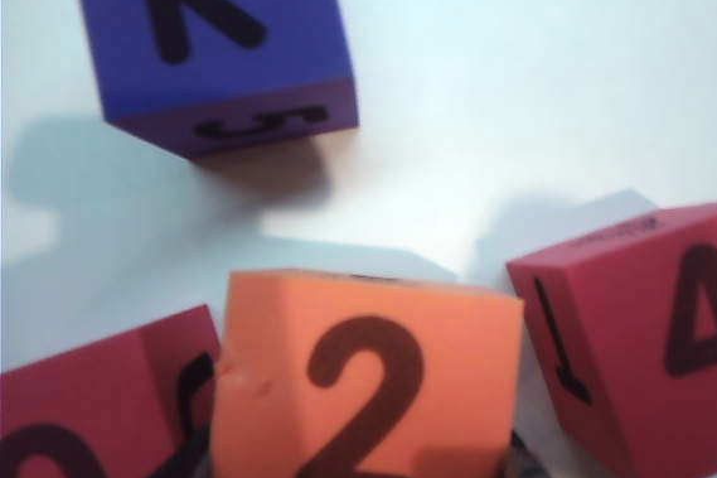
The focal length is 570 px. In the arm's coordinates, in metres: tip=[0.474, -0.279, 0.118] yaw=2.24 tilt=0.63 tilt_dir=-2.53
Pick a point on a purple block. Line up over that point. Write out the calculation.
Purple block: at (214, 22)
Going straight down, the gripper lands at: (358, 448)
Gap right in the image ≈ -0.032 m
Gap up in the image ≈ 0.079 m
Image right, in the arm's axes = (cos(yaw), sin(yaw)) = (cos(2.24), sin(2.24)) = (-0.620, 0.784)
Image up, in the arm's axes = (-sin(yaw), cos(yaw)) = (-0.784, -0.620)
Move = gap right * image right + gap up * image up = -0.032 * (-0.620, 0.784) + 0.079 * (-0.784, -0.620) = (-0.042, -0.074) m
Goal = tip + move = (0.474, -0.279) + (-0.042, -0.074) = (0.432, -0.353) m
Length of the move = sqrt((-0.042)^2 + (-0.074)^2) = 0.085 m
Lined up before moving (within 0.02 m)? 0.085 >= 0.02, so no
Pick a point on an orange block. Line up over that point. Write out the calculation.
Orange block: at (366, 389)
Going straight down, the gripper lands at: (358, 448)
Gap right in the image ≈ 0.001 m
Gap up in the image ≈ 0.011 m
Image right, in the arm's axes = (cos(yaw), sin(yaw)) = (cos(2.24), sin(2.24)) = (-0.620, 0.784)
Image up, in the arm's axes = (-sin(yaw), cos(yaw)) = (-0.784, -0.620)
Move = gap right * image right + gap up * image up = 0.001 * (-0.620, 0.784) + 0.011 * (-0.784, -0.620) = (-0.009, -0.006) m
Goal = tip + move = (0.474, -0.279) + (-0.009, -0.006) = (0.465, -0.285) m
Length of the move = sqrt((-0.009)^2 + (-0.006)^2) = 0.011 m
Lined up before moving (within 0.02 m)? 0.011 < 0.02, so yes
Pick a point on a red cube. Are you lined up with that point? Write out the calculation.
Red cube: at (668, 315)
Going straight down, the gripper lands at: (358, 448)
Gap right in the image ≈ 0.062 m
Gap up in the image ≈ 0.022 m
Image right, in the arm's axes = (cos(yaw), sin(yaw)) = (cos(2.24), sin(2.24)) = (-0.620, 0.784)
Image up, in the arm's axes = (-sin(yaw), cos(yaw)) = (-0.784, -0.620)
Move = gap right * image right + gap up * image up = 0.062 * (-0.620, 0.784) + 0.022 * (-0.784, -0.620) = (-0.056, 0.035) m
Goal = tip + move = (0.474, -0.279) + (-0.056, 0.035) = (0.418, -0.244) m
Length of the move = sqrt((-0.056)^2 + 0.035^2) = 0.066 m
Lined up (within 0.02 m)? 0.066 >= 0.02, so no
